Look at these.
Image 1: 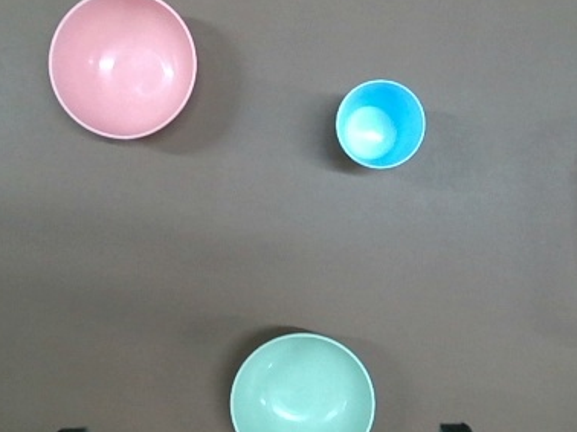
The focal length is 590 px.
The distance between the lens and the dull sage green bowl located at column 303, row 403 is 23.4 in.
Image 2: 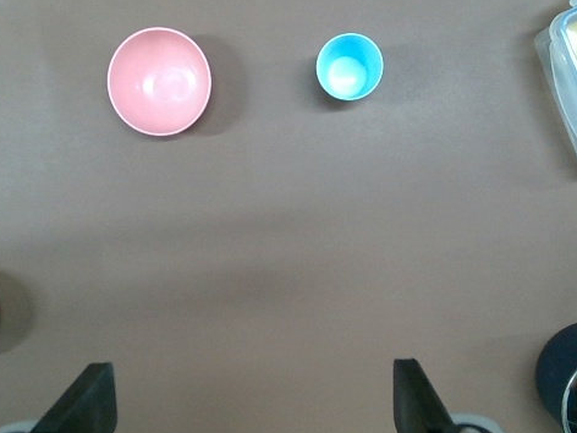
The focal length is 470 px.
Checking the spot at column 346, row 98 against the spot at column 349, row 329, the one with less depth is the spot at column 346, row 98.
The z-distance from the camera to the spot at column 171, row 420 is 27.9 in.
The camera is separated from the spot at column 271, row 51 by 24.5 in.
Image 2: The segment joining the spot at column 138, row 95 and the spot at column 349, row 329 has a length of 16.9 in.
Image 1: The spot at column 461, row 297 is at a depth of 23.2 in.
